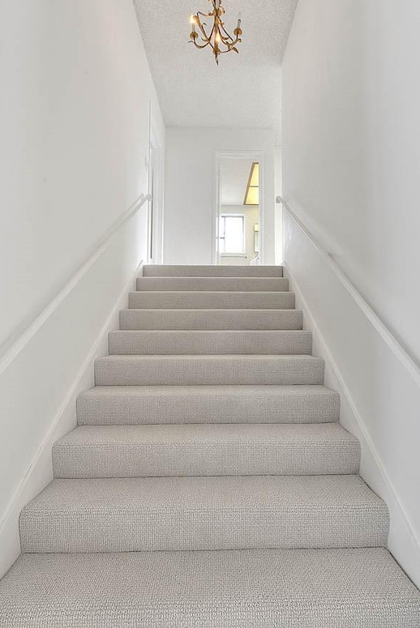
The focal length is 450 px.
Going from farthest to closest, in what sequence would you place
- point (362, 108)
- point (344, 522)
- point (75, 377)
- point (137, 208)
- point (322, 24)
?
point (137, 208) > point (322, 24) > point (75, 377) > point (362, 108) > point (344, 522)

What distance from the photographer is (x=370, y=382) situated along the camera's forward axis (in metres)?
1.82

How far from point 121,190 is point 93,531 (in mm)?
2283

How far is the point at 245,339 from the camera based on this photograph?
9.18 feet

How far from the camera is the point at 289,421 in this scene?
219 centimetres

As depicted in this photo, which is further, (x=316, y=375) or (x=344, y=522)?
(x=316, y=375)

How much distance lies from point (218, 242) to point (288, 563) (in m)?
5.18

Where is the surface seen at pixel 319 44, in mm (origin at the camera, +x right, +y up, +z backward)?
(677, 1675, -2727)

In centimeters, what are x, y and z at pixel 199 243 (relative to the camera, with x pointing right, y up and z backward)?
(-14, 100, -632)

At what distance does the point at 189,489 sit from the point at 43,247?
1.12 meters

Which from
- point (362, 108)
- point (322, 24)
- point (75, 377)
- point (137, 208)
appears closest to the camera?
point (362, 108)

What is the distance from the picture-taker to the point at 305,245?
320 cm

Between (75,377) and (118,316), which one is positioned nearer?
(75,377)

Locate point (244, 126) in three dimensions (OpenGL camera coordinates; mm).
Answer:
(481, 2618, -6169)

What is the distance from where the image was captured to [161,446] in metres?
1.89

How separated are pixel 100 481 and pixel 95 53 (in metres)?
2.21

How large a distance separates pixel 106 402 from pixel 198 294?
140cm

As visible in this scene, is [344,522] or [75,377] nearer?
[344,522]

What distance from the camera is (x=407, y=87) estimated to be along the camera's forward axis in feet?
4.84

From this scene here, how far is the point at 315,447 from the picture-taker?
6.26 ft

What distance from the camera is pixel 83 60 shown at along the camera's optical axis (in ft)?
7.31

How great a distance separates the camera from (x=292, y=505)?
1.62 metres

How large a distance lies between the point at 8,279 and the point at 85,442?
78 cm
